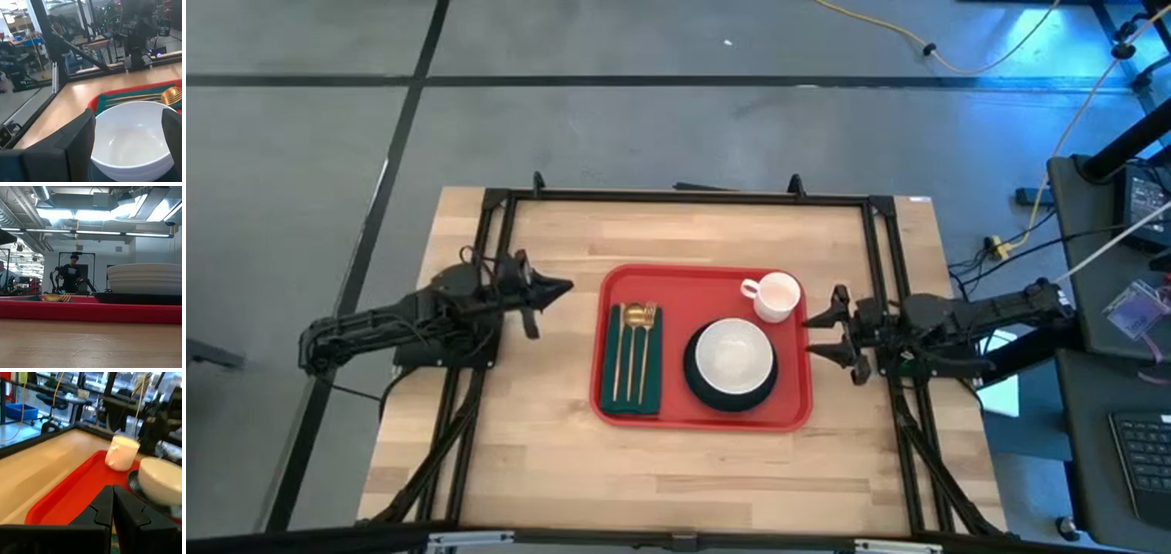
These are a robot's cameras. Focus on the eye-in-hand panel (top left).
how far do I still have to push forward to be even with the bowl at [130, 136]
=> The fingertips would draw even with the bowl at [130, 136] after a forward move of 15.3 cm.
